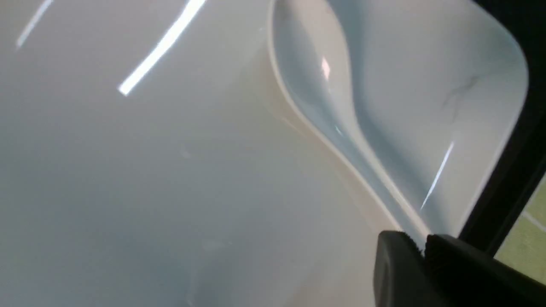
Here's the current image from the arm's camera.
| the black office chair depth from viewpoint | Not in frame. |
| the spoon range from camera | 18.2cm. |
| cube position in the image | Can't see any cube. |
